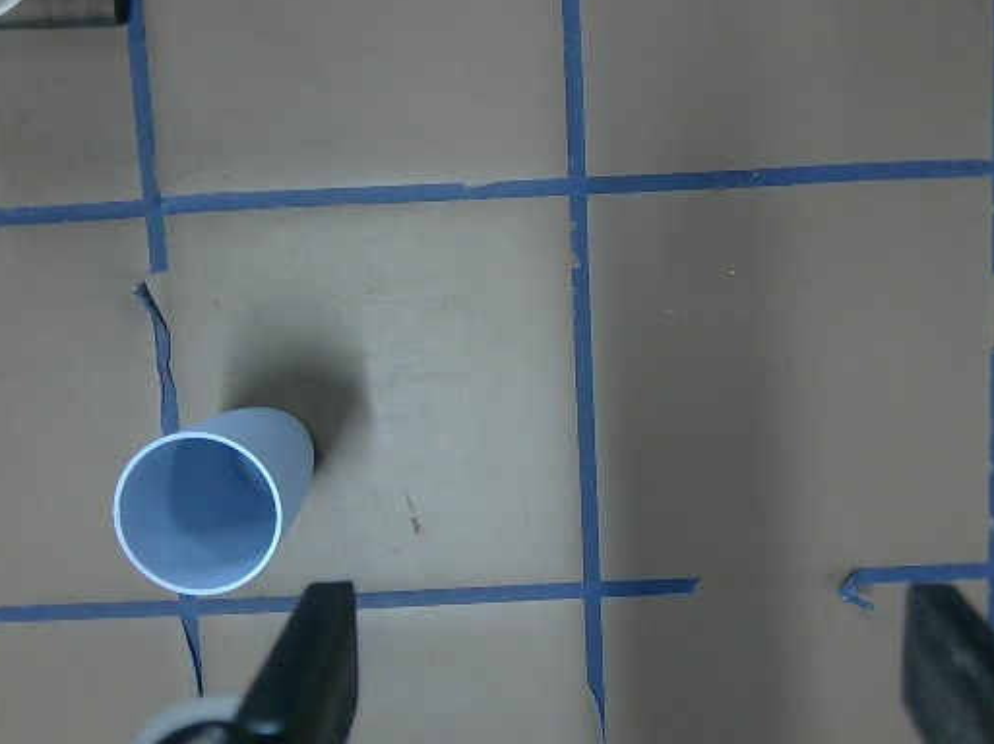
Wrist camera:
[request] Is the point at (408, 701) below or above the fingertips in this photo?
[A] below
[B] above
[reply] A
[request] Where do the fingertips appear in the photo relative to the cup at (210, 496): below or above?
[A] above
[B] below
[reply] B
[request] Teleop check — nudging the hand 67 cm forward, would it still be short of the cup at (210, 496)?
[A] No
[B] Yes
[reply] A
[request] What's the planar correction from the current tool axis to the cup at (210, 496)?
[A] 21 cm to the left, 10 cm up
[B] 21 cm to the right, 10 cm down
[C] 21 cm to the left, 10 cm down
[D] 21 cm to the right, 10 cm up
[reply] C
